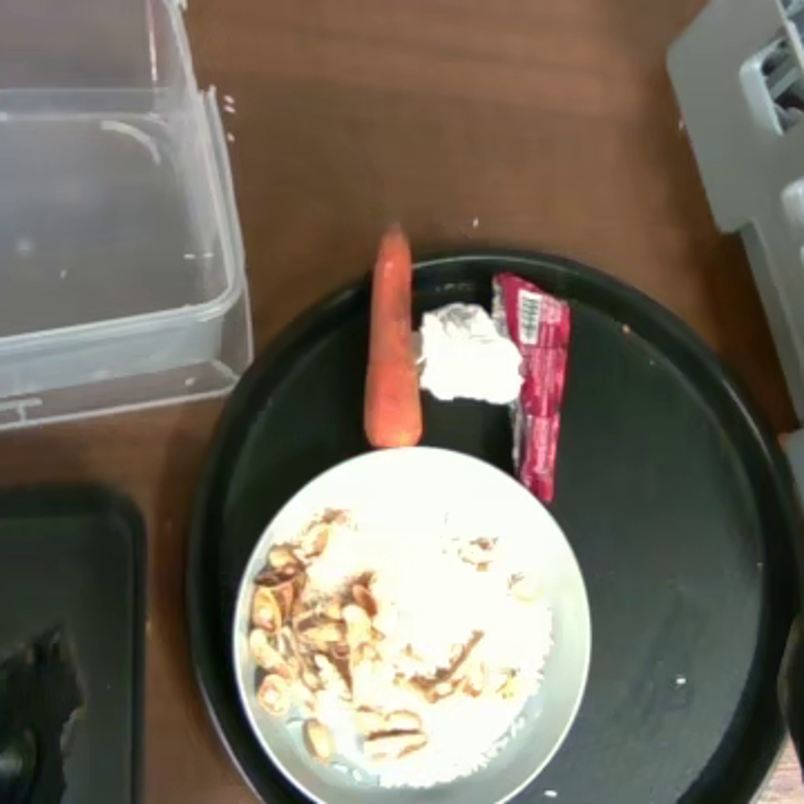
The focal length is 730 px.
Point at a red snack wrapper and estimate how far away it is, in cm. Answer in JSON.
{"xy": [532, 313], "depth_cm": 44.5}
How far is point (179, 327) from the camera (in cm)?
30.2
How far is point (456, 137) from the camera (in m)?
0.486
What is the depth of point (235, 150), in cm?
43.7
